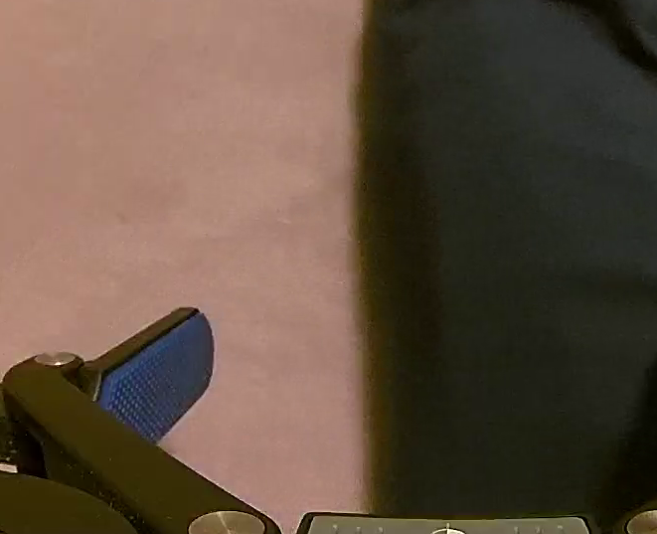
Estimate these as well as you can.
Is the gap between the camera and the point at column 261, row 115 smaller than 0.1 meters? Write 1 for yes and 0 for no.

0

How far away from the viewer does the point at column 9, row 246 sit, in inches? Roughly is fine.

approx. 8 inches

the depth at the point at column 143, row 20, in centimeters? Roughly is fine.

approx. 27 centimeters

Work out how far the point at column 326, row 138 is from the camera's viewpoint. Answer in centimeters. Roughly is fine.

approx. 27 centimeters

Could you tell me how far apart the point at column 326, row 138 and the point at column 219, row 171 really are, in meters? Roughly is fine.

approx. 0.04 meters

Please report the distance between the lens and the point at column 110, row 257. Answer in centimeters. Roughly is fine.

approx. 22 centimeters

